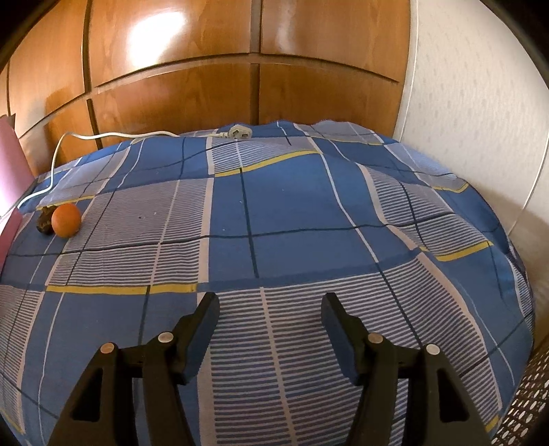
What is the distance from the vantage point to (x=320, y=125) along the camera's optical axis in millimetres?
407

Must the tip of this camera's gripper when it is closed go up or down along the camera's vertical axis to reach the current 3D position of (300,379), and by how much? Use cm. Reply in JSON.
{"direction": "down", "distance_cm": 3.5}

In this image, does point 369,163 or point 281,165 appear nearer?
point 281,165

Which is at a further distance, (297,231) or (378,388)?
(297,231)

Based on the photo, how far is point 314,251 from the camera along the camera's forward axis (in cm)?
15.7

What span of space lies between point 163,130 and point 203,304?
0.43 metres

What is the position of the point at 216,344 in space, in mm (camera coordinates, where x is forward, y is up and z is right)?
(102, -57, -29)

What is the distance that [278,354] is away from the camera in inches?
3.96

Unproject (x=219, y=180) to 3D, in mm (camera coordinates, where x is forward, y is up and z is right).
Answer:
(228, 67, -57)

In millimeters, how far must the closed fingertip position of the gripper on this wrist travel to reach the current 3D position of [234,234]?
63

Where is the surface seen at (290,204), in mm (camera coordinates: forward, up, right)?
(200, 33, 20)

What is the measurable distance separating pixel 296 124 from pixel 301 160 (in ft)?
0.84

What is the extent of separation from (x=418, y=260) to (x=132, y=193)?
0.30m

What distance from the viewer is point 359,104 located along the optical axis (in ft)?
1.30

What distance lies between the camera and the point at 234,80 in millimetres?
332

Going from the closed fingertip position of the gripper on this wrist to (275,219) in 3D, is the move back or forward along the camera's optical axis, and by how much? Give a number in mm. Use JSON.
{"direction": "forward", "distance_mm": 54}

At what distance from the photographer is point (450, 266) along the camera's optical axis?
14.6 cm

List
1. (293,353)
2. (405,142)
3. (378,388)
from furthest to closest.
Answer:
(405,142), (293,353), (378,388)

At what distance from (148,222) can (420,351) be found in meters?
0.22

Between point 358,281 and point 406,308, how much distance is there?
4.1cm

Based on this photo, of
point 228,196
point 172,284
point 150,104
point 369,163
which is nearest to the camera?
point 172,284

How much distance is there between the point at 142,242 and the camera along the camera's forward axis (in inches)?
6.15

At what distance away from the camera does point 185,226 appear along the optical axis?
0.17 metres

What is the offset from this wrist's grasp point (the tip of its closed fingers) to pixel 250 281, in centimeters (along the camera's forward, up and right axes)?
(0.6, 0.9, -1.3)

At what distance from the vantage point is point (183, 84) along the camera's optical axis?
313mm

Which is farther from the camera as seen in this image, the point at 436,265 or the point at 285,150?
the point at 285,150

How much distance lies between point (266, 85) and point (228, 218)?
1.131 feet
